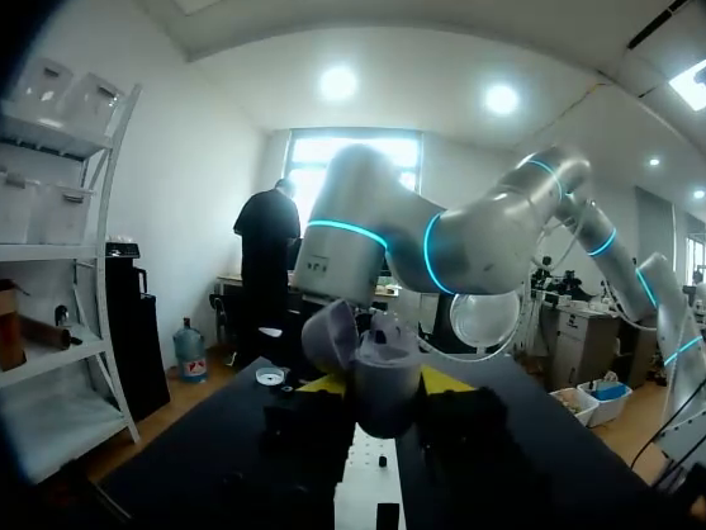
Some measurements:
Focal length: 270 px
how far away is the surface at x=358, y=38 from the camera in this shot
around 1.33 m
Give me the depth of the surface at x=453, y=124.
around 2.36 m
Which is at a greater distance from the camera, the surface at x=166, y=294 or the surface at x=444, y=180?
the surface at x=444, y=180
Guess how far the surface at x=497, y=114 is from the lens.
around 1.96 m
I need to know which is nearer the camera, the surface at x=569, y=99 or the surface at x=563, y=79.
the surface at x=563, y=79
Please estimate how far the surface at x=563, y=79 lies from the surface at x=453, y=124.
around 1.33 m
what is distance between the surface at x=444, y=180 and the surface at x=166, y=294
around 2.89 m
